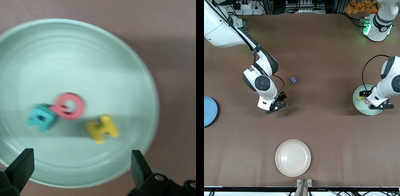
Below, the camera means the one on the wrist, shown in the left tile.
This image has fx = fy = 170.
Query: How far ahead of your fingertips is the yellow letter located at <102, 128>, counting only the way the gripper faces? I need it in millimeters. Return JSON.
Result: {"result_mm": 35}
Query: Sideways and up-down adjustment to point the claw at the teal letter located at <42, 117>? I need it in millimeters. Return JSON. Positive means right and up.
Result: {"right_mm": -50, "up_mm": 33}
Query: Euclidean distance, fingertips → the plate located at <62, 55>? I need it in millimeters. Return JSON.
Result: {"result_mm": 108}
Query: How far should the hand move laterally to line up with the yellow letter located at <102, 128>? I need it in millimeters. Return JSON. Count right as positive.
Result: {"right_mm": 21}
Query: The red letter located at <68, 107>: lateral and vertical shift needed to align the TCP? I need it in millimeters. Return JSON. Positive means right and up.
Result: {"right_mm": -19, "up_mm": 45}
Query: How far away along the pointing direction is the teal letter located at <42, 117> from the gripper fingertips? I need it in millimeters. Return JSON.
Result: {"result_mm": 32}
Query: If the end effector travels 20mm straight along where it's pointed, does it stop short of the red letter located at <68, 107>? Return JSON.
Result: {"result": true}
